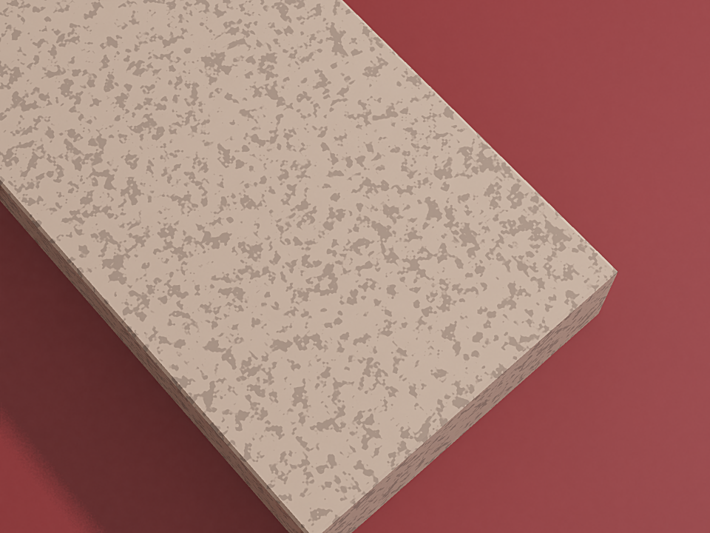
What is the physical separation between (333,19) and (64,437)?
0.128m

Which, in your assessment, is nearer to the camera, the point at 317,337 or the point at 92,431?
the point at 317,337

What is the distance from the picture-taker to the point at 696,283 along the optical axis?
1.274 feet

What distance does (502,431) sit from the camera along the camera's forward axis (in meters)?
0.375

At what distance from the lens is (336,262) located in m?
0.356

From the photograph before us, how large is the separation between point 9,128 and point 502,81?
136 mm

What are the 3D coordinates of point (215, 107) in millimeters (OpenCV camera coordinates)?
(-35, -40, 370)

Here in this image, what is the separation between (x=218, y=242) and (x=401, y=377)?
5.6cm

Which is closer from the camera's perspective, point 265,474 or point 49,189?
point 265,474

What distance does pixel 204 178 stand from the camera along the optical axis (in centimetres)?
36.4

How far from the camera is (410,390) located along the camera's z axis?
0.344 meters

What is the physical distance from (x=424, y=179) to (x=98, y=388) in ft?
0.330

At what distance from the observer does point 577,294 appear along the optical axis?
0.352 meters

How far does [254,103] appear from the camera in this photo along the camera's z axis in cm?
37.1

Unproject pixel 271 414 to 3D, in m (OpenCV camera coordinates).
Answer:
(-0.019, 0.035, 0.342)

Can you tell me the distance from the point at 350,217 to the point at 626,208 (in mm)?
83

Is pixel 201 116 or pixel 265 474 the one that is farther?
pixel 201 116

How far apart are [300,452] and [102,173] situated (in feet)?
0.285

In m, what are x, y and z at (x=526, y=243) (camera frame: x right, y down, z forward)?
(0.042, -0.005, 0.357)

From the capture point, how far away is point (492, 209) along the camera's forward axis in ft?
1.182

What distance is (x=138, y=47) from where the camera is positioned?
1.236ft
